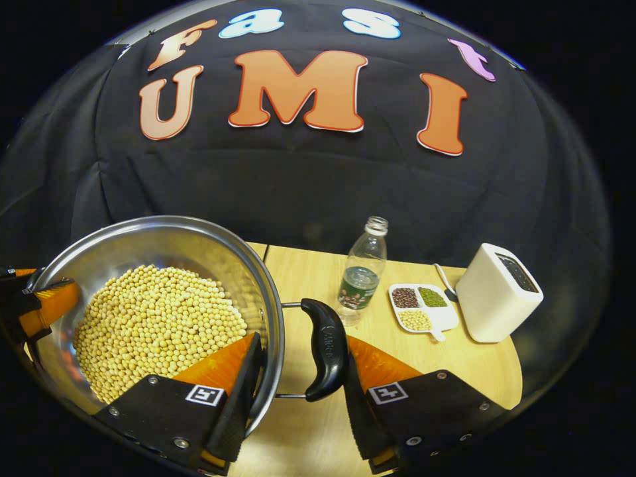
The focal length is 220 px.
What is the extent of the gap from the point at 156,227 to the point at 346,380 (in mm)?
239

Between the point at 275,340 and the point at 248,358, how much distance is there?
2.1cm

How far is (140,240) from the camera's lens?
18.3 centimetres

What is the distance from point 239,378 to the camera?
0.251 feet

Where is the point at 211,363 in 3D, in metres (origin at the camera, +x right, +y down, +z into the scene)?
(-0.057, 0.078, 0.087)

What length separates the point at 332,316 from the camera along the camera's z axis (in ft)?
0.45

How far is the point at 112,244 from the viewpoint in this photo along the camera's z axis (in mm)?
163

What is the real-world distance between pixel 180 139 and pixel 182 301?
62.4 centimetres

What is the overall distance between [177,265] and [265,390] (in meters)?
0.19

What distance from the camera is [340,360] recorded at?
4.13 inches

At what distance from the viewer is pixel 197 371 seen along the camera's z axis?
0.07m

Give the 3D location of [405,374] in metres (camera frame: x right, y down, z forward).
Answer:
(0.047, 0.077, 0.080)

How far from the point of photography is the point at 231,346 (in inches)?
4.37

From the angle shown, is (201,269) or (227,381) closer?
(227,381)

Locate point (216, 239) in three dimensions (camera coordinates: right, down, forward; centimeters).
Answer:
(-9.3, 0.1, 18.1)

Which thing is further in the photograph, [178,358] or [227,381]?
[178,358]

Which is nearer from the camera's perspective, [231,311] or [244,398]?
[244,398]

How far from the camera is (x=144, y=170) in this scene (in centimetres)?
55.8

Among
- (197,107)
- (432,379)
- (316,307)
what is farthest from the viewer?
(197,107)

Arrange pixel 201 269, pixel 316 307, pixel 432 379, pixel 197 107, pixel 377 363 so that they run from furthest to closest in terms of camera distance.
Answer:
pixel 197 107, pixel 201 269, pixel 316 307, pixel 377 363, pixel 432 379

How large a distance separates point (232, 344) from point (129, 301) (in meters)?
0.15

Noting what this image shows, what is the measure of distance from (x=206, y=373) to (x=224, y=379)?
12mm

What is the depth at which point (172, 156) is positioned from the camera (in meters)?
0.54
